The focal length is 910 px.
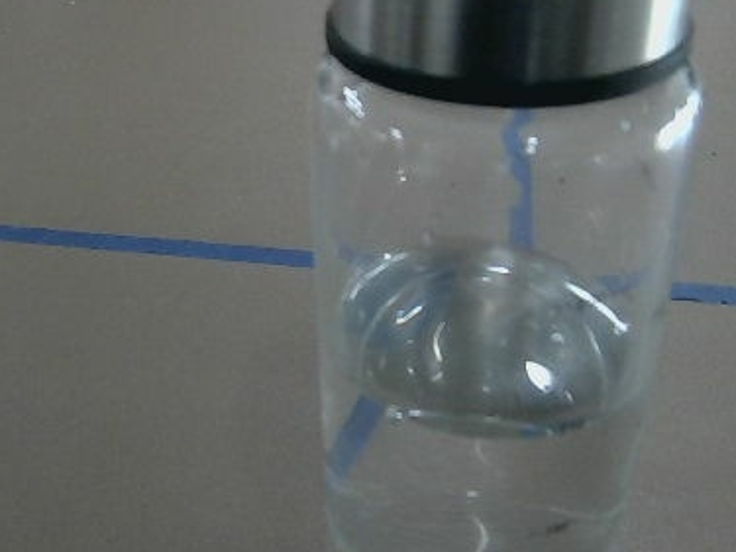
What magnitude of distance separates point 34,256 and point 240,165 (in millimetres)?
99

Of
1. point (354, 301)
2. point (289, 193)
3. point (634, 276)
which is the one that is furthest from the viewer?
point (289, 193)

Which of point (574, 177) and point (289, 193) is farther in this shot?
point (289, 193)

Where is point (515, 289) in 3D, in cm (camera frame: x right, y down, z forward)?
(2.1, 0.2, 13.3)

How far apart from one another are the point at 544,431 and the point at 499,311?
2.4cm

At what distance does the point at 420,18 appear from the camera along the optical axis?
0.113m

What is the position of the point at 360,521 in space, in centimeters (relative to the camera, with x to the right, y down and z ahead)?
(-0.2, 4.5, 17.1)

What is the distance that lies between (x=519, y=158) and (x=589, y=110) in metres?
0.011

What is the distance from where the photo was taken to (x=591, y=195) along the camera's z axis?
0.127 meters

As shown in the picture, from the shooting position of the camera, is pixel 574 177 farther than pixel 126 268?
No

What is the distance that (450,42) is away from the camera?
4.46 inches

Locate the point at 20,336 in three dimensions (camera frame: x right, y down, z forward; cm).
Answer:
(-11.8, 2.1, 30.1)

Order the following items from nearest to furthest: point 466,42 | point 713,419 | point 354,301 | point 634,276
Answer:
1. point 466,42
2. point 354,301
3. point 634,276
4. point 713,419

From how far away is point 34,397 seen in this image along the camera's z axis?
279mm

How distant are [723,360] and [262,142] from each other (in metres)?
0.213

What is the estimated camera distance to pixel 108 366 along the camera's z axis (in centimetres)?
29.1

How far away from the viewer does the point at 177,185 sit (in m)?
0.380

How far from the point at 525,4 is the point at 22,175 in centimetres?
32.1

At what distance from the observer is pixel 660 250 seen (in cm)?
16.9

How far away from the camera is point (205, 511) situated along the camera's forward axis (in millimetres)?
247

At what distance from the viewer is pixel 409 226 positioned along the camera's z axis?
130 millimetres

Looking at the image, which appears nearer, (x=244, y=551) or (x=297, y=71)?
(x=244, y=551)

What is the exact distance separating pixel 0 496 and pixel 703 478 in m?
0.195
